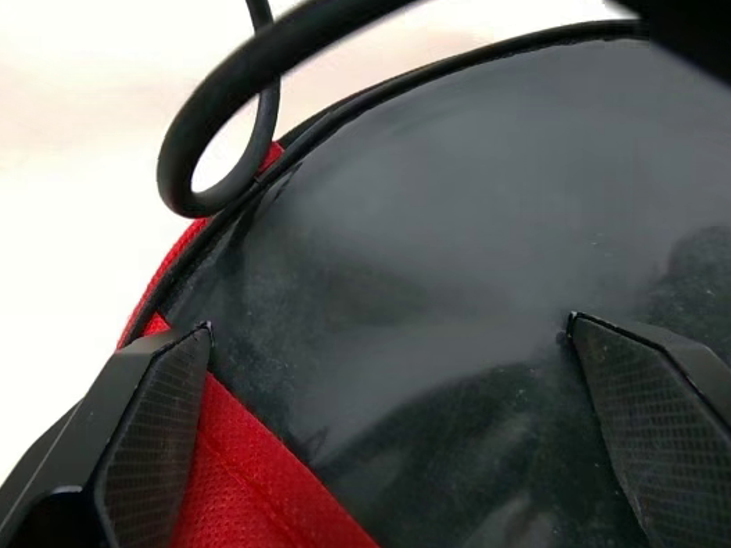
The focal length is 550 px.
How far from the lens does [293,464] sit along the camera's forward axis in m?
0.085

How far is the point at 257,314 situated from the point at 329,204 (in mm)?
29

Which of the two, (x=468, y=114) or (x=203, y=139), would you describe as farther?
(x=468, y=114)

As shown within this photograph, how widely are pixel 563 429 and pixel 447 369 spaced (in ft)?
0.074

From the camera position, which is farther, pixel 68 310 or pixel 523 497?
pixel 68 310

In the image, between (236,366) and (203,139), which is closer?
(203,139)

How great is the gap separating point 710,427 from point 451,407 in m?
0.041

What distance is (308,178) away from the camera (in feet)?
0.396

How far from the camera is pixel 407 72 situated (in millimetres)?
152

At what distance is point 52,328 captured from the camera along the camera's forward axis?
120 millimetres

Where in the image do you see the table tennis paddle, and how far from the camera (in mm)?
(477, 304), 109 mm

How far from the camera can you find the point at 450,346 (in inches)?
4.12

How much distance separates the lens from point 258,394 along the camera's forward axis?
9.9 cm

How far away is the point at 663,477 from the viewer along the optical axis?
0.077 m

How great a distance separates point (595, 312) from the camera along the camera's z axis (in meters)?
0.111

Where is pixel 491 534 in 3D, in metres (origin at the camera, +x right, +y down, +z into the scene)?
(0.020, 0.042, 0.089)

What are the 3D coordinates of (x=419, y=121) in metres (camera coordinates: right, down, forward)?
(0.013, -0.036, 0.131)

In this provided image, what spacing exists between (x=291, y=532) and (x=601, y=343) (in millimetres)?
58
